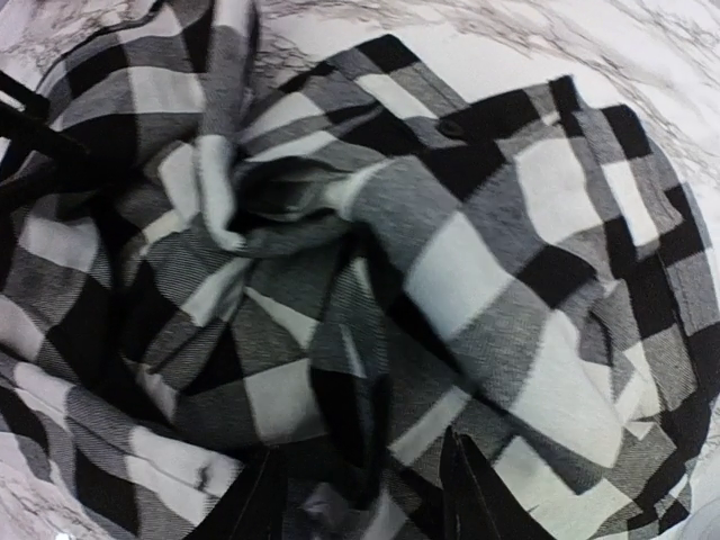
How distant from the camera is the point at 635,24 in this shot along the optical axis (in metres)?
0.194

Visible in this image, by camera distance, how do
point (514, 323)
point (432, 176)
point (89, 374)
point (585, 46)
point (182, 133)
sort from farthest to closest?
point (585, 46)
point (182, 133)
point (89, 374)
point (432, 176)
point (514, 323)

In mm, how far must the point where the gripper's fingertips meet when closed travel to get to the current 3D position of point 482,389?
40

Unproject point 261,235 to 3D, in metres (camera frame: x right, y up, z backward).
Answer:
(-0.028, 0.010, -0.121)

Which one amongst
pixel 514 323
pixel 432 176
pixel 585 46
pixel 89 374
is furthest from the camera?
pixel 585 46

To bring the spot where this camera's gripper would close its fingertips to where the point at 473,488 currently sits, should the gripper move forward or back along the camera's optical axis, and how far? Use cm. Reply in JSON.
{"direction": "back", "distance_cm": 2.6}

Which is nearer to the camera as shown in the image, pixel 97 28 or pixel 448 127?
pixel 448 127

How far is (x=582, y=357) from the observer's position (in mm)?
111

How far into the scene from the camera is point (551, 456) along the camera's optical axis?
0.303 feet

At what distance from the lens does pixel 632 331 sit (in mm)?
150

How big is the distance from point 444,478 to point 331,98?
6.10 inches

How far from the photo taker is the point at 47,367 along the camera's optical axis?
13.4 centimetres

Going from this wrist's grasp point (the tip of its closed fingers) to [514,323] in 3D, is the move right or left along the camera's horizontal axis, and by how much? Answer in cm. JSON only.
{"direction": "right", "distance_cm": 4.2}

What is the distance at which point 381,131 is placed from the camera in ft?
0.505

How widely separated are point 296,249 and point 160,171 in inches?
3.45

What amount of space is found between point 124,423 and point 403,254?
106mm

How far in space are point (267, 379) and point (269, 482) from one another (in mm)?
93

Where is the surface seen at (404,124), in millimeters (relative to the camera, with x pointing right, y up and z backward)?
(24, 63, -162)

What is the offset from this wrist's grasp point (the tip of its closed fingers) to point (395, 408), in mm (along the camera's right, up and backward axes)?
(16, -1, -45)

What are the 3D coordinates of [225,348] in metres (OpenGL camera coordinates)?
(-0.058, -0.037, -0.170)

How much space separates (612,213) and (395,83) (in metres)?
0.123

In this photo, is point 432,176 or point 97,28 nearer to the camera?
point 432,176

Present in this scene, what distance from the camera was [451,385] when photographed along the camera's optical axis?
0.136 metres

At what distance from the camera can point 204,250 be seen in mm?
148

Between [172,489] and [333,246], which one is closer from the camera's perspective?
[172,489]

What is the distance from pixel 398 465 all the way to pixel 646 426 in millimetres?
119

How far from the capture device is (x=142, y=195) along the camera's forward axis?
0.579ft
